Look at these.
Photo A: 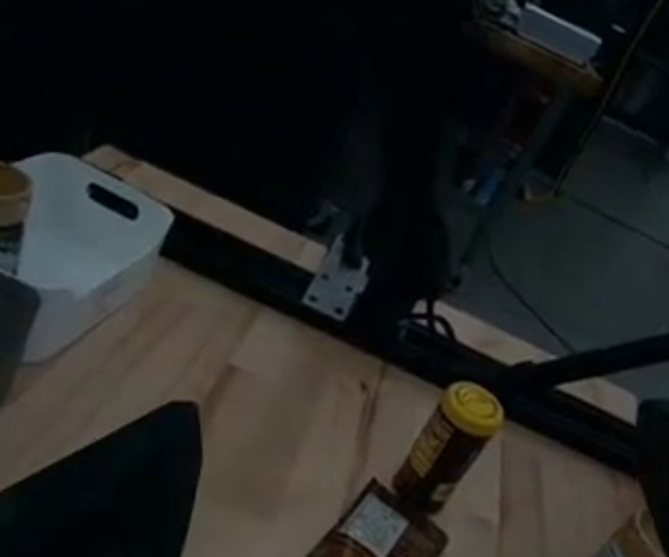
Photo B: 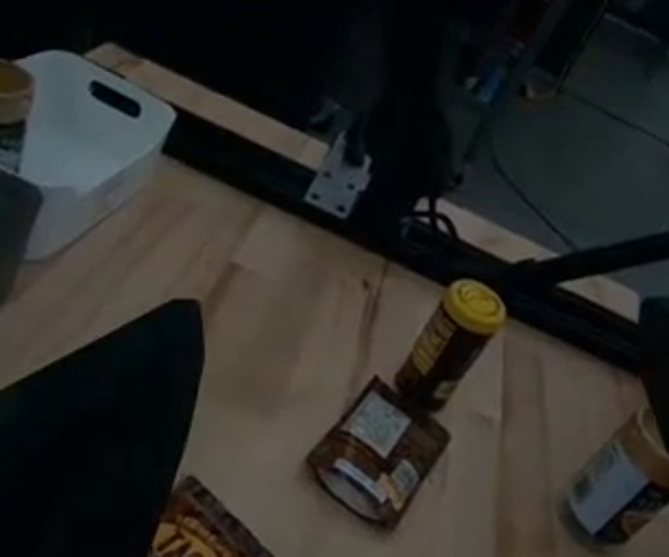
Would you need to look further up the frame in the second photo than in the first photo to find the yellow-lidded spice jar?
yes
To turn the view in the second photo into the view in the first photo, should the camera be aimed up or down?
up
